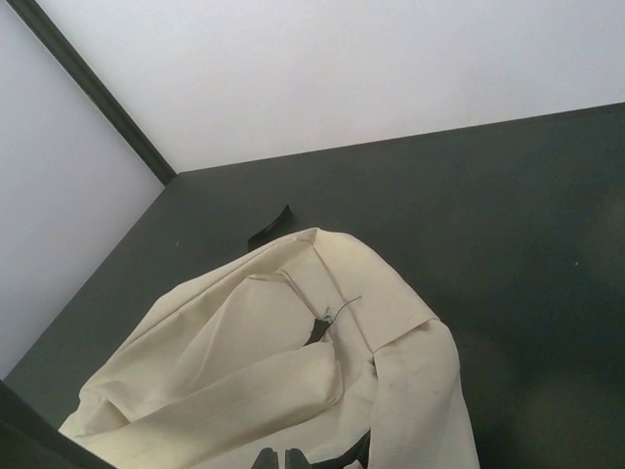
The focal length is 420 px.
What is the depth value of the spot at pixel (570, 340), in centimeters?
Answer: 29.9
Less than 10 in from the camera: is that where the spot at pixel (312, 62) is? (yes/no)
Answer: No.
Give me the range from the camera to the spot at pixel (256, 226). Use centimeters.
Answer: 58.7
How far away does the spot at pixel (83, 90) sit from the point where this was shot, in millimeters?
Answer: 768
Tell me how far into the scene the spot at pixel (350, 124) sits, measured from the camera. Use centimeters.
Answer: 61.1
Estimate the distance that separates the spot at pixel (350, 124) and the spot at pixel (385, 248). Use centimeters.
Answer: 24.1
